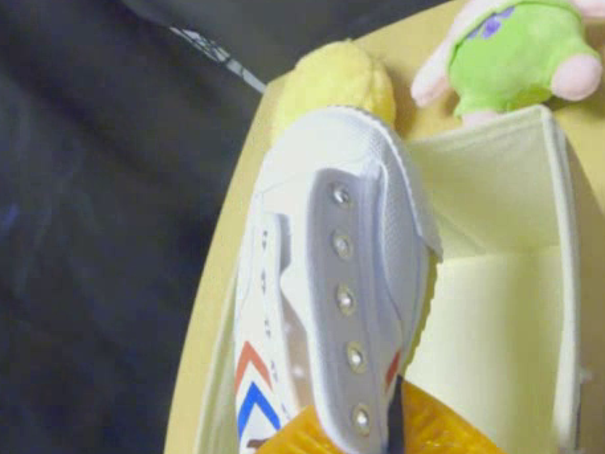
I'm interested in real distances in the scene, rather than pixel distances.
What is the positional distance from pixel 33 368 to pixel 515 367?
69.6cm

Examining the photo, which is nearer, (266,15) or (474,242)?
(474,242)

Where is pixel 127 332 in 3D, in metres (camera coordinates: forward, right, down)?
(0.702, -0.313, 0.209)

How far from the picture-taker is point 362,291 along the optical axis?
0.399 feet

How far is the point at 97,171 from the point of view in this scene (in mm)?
701

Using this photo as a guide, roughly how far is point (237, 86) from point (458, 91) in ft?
2.161

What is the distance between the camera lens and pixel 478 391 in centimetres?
29.3

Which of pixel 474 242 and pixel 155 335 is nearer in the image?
pixel 474 242

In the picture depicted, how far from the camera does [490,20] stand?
291 millimetres

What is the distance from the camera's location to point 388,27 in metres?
0.599

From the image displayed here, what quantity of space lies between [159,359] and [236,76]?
67.6 centimetres

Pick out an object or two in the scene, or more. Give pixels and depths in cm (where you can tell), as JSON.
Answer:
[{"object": "open cream fabric storage box", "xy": [567, 257]}, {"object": "green-and-pink plush toy", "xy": [518, 48], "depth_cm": 27.9}, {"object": "yellow plush ball", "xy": [334, 84], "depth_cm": 44.5}]

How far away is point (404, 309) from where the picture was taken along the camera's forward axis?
12.8 centimetres

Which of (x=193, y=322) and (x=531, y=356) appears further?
(x=193, y=322)

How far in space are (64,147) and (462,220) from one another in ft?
2.198

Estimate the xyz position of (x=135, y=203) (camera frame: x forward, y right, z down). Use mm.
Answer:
(745, -303, -47)

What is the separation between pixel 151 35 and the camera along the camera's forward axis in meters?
0.769

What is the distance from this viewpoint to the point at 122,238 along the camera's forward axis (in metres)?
0.721
